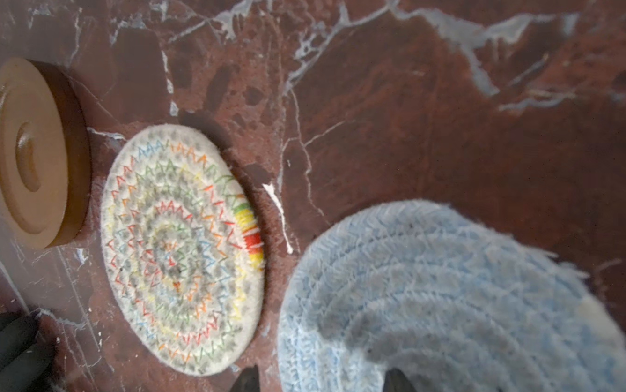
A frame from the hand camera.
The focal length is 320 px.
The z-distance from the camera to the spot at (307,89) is 0.110 m.
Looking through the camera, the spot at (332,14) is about 0.103 m away.
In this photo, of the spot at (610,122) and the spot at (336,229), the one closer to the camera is the spot at (610,122).
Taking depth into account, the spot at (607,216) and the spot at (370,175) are 0.060 m apart.
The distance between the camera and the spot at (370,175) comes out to 0.102 m.
